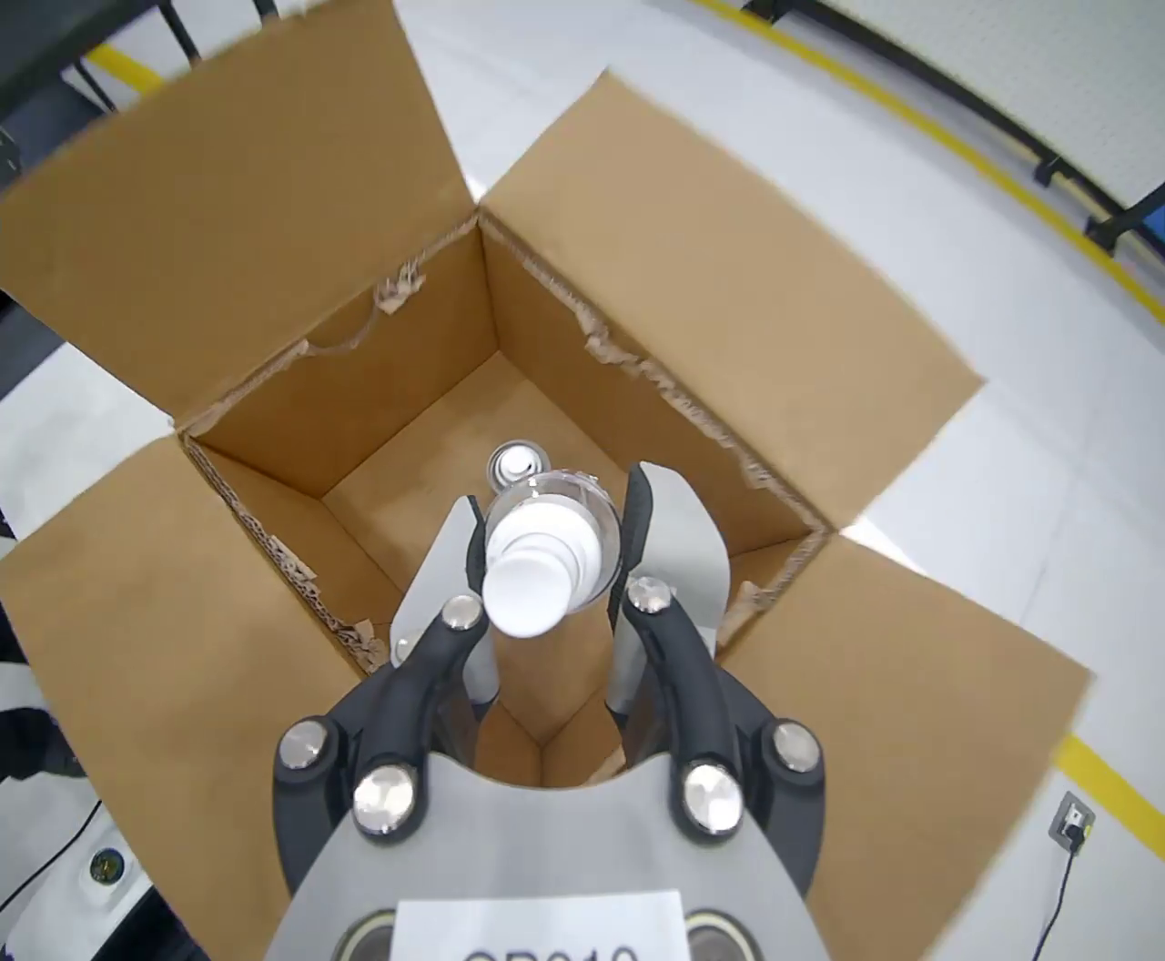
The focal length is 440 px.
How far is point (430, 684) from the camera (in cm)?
7.7
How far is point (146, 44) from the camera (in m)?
1.182
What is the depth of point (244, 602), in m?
0.215
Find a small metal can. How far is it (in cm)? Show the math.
Position in the image: (515, 461)
Edges: (487, 475), (543, 448)
Span in the image = sqrt((543 - 487)^2 + (475 - 448)^2) = 62 px
True span ≈ 4.1 cm
Depth = focal length * true span / span in the image = 440 * 4.1 / 62 = 29.1 cm
